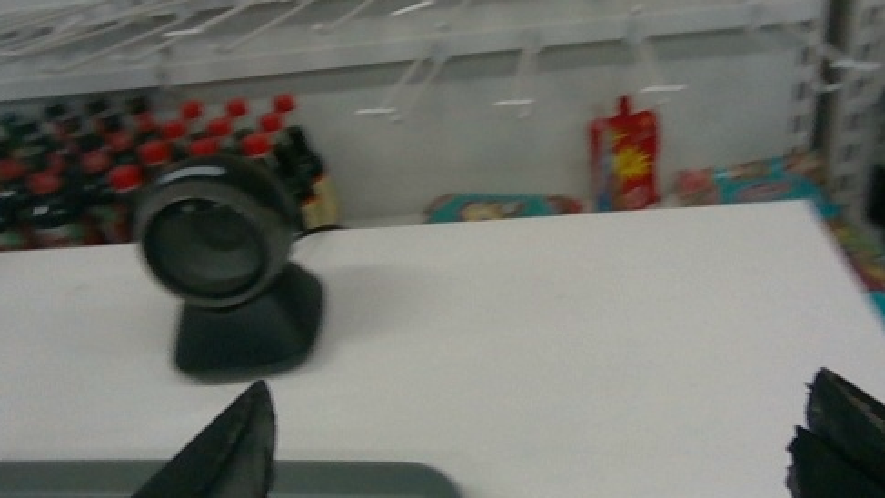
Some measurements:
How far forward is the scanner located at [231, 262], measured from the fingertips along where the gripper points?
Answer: approx. 299 mm
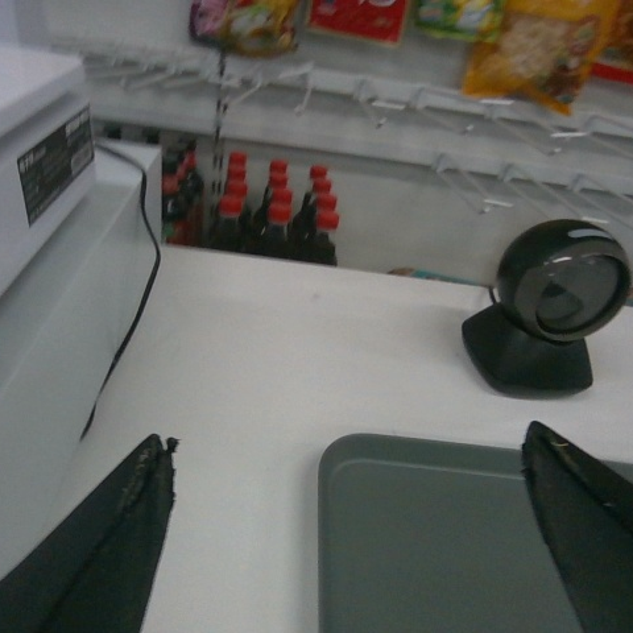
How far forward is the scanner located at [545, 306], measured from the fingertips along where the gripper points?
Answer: approx. 283 mm
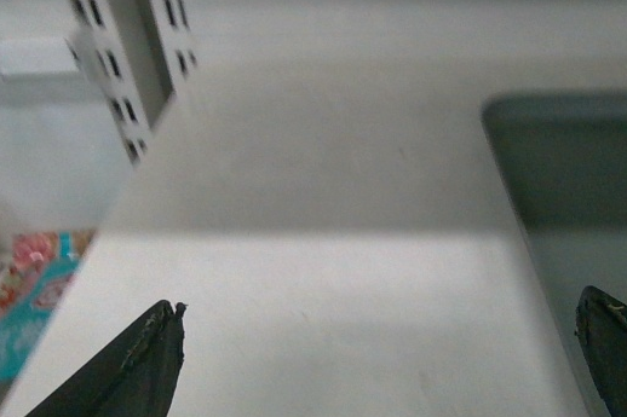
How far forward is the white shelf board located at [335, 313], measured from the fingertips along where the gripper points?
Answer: approx. 97 mm
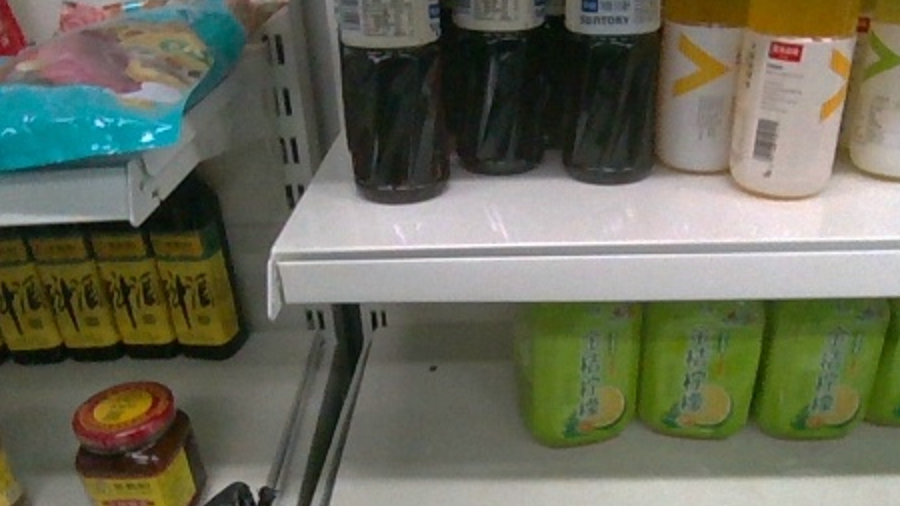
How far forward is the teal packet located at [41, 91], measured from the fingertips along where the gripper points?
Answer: approx. 359 mm
